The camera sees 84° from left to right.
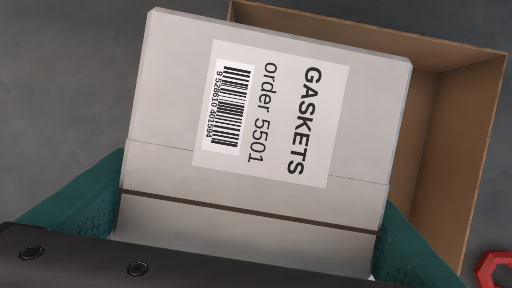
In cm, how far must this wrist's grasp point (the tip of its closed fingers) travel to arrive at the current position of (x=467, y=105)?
37.8

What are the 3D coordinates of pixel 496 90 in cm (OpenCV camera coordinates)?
(31.1, -6.9, 37.0)

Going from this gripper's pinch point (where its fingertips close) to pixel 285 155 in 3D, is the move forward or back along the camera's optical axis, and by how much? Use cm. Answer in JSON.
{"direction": "back", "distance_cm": 8.3}

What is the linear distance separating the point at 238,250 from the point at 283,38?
94mm

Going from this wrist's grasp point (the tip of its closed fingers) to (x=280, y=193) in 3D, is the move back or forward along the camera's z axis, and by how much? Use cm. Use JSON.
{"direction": "back", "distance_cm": 8.2}

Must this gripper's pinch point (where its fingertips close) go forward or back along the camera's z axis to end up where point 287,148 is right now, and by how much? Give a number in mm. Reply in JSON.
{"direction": "back", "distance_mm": 83}

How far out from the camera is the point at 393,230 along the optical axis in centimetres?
12.8

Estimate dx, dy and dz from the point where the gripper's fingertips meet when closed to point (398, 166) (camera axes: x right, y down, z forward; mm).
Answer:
(251, 27, 291)

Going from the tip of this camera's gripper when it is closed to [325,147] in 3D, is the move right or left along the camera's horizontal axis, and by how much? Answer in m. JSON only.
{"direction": "right", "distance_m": 0.034}

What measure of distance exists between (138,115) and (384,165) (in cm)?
11.0

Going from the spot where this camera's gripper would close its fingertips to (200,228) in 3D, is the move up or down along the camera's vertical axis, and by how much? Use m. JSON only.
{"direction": "down", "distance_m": 0.025}

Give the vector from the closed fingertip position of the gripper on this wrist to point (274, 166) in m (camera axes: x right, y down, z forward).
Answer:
(0.011, -0.003, -0.083)

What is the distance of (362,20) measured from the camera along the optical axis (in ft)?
1.586

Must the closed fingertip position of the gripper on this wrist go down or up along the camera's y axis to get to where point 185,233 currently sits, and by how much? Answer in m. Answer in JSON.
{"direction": "down", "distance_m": 0.027}

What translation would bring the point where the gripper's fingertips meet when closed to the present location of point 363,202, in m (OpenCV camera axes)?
(0.051, 0.014, -0.080)

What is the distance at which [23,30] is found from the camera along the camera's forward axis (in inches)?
18.08

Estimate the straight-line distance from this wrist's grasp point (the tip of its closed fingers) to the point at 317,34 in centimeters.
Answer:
27.8

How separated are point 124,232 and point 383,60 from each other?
135mm

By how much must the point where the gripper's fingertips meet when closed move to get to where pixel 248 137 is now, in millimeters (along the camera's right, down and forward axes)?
(0, -15, -84)

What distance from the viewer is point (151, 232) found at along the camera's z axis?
12.4cm
